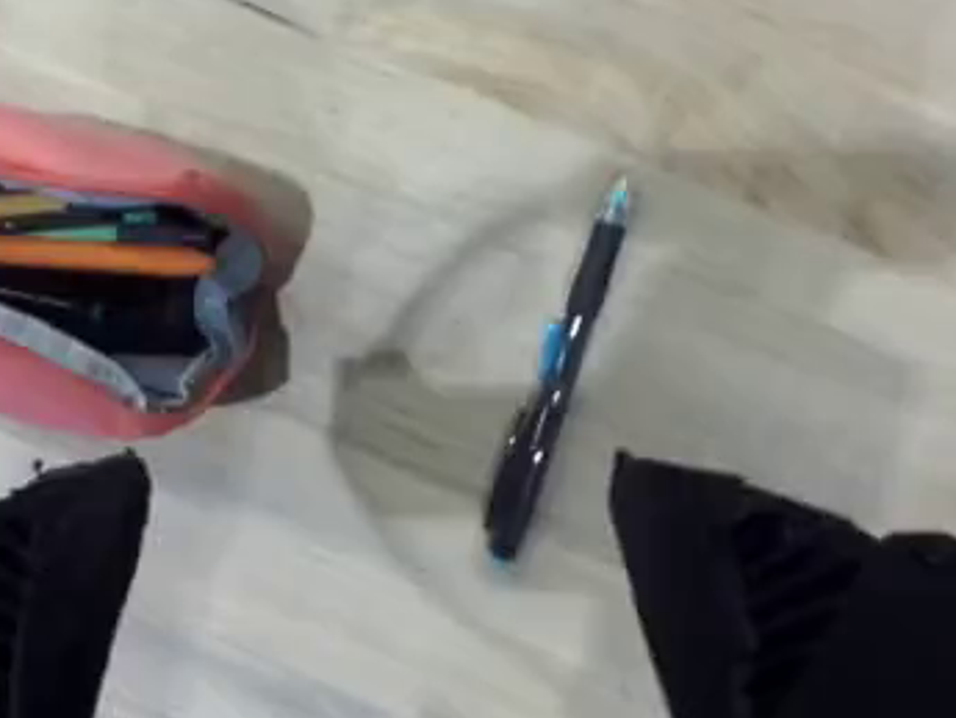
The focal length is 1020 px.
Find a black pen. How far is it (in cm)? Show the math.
Position in the image: (552, 381)
Opposite edges: (493, 556), (616, 182)
Apparent size = √((616 - 493)² + (556 - 182)²) = 394 px
Real size ≈ 14.1 cm
Depth = focal length · real size / apparent size = 1020 · 14.1 / 394 = 36.5 cm
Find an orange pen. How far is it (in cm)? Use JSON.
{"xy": [42, 253], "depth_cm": 34.3}
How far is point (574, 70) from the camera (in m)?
0.35
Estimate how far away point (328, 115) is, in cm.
36.5
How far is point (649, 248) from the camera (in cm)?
35.4
